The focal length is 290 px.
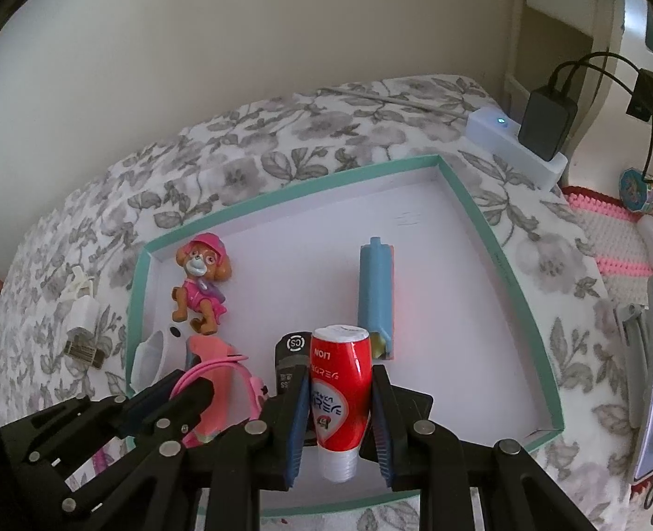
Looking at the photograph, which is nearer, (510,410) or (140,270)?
(510,410)

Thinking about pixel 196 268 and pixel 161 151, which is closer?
pixel 196 268

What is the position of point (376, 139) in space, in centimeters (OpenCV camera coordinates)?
(5.3, -13.9, 28.8)

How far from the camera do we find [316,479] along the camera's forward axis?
14.2cm

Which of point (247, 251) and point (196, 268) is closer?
point (196, 268)

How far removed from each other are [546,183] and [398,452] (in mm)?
288

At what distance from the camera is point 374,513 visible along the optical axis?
126 mm

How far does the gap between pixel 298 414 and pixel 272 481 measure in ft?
0.086

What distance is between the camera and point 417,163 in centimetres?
22.7

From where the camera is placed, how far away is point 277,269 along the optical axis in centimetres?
22.5

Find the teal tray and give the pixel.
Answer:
[512, 267]

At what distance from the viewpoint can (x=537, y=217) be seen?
0.684 ft

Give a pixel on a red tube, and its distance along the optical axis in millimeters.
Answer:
(340, 380), 98 millimeters

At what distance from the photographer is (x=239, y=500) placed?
4.5 centimetres

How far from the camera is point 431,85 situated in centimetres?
34.7

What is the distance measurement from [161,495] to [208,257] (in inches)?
7.49

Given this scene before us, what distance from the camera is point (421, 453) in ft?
0.210

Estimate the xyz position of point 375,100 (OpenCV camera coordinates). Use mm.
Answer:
(63, -226, 341)

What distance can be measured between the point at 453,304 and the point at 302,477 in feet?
0.508
